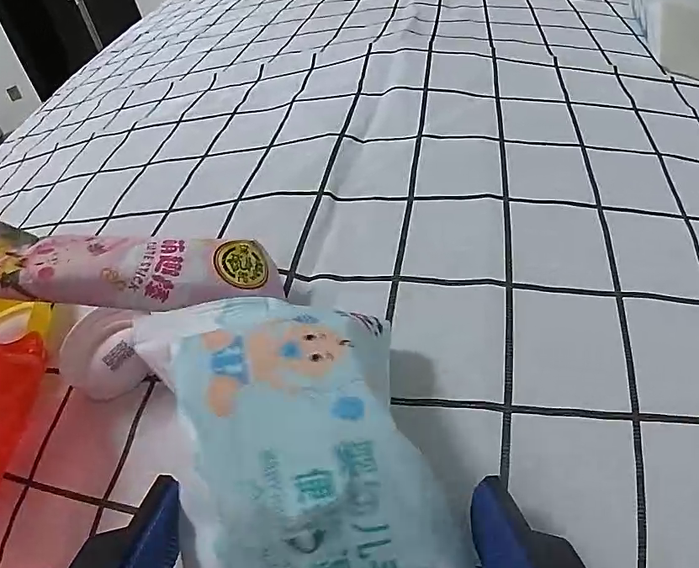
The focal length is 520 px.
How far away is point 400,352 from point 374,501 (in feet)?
0.216

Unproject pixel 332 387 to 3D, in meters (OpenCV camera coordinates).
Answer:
(-0.004, 0.023, 0.113)

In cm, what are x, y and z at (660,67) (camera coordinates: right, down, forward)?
(20.7, -15.3, 28.1)

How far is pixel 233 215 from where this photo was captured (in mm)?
221

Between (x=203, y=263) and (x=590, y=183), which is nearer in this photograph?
(x=203, y=263)

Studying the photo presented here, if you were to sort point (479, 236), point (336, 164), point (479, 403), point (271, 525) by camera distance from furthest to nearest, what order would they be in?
1. point (336, 164)
2. point (479, 236)
3. point (479, 403)
4. point (271, 525)

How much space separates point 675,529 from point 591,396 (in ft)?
0.150

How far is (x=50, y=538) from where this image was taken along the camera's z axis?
0.129m

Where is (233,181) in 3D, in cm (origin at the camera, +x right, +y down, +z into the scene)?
(-5.5, -5.0, 24.3)

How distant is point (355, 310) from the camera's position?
171 millimetres

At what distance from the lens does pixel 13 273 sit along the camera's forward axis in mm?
136

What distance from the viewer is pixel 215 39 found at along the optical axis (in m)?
0.436

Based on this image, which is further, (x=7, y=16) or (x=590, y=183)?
(x=7, y=16)

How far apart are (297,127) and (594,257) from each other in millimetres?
164

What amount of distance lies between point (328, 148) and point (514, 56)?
15.3 centimetres

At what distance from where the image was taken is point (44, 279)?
13.8 centimetres

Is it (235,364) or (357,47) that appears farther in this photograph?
(357,47)

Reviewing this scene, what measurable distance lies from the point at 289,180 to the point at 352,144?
3.7 cm

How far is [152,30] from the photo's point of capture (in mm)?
541

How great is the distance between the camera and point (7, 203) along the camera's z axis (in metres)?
0.301

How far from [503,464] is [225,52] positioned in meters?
0.391

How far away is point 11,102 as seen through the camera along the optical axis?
8.072 ft

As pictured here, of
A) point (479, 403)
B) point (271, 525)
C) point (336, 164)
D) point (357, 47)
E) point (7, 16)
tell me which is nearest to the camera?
point (271, 525)
